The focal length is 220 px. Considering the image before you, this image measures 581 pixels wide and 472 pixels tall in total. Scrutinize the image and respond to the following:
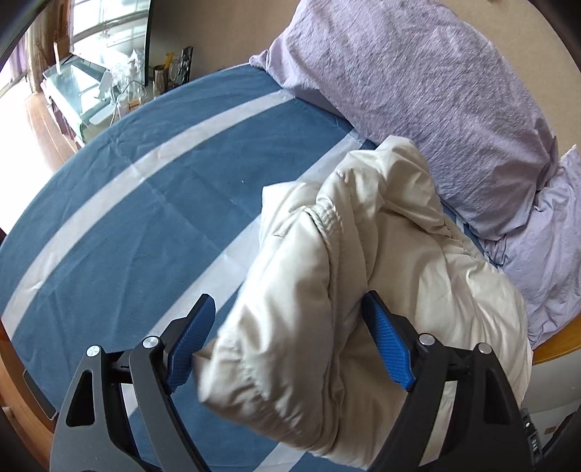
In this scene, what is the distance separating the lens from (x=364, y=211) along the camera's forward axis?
0.421 ft

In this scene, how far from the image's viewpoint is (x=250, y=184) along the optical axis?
209mm

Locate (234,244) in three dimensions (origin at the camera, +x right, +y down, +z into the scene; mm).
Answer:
(-45, 7, 180)

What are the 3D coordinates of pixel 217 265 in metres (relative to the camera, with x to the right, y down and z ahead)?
(-0.057, 0.023, 0.167)

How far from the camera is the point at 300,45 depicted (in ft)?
0.853

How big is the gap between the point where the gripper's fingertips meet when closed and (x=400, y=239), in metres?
0.092

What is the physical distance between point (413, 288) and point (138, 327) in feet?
0.662

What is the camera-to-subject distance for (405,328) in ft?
0.261

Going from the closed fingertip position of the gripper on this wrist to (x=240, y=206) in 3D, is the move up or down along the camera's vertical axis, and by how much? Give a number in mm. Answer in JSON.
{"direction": "up", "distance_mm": 61}

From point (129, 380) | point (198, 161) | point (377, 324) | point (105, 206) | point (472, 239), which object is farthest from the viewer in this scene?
point (472, 239)

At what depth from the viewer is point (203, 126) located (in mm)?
221

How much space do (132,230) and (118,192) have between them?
0.147 feet

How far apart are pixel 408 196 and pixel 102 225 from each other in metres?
0.256

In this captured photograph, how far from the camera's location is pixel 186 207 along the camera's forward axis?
6.97 inches

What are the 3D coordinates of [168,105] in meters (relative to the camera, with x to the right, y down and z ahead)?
(-0.154, -0.165, 0.218)

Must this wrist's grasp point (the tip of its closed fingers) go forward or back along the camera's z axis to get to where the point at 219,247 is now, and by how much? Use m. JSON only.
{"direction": "forward", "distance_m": 0.043}

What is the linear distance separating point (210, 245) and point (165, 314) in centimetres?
6.6

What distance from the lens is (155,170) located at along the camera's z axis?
0.180 meters

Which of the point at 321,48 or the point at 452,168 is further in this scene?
the point at 452,168

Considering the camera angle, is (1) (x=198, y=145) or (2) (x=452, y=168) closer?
(1) (x=198, y=145)

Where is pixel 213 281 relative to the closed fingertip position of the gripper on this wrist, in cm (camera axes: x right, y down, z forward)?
(-5.8, 0.0, 3.1)

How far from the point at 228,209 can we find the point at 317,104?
239mm

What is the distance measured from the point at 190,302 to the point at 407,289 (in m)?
0.157

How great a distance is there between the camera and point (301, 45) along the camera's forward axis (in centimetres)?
26.0

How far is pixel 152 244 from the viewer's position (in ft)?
0.506

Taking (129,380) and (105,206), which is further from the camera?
(105,206)

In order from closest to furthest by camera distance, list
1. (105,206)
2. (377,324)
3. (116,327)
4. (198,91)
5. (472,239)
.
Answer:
(377,324), (116,327), (105,206), (198,91), (472,239)
